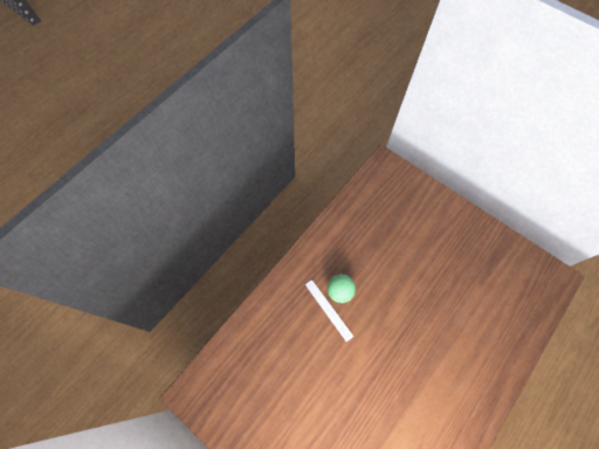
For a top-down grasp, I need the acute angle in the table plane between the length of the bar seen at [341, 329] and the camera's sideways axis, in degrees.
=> 55
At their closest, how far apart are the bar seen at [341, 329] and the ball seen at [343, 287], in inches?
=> 0.7
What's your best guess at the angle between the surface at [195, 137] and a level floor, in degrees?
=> 90
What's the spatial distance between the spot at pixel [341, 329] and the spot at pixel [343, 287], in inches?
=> 4.2
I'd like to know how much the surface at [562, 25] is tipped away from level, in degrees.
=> 90
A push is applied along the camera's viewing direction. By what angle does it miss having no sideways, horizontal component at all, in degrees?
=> 22
